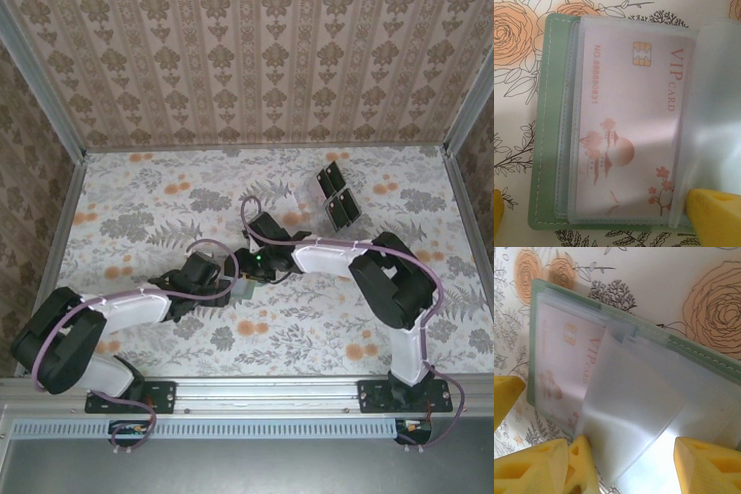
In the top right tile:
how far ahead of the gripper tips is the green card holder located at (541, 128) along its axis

1.7 centimeters

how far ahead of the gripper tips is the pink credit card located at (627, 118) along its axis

1.5 centimeters

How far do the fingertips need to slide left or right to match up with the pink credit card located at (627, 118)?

1.2 centimeters right

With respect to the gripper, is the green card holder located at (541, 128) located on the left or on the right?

Left

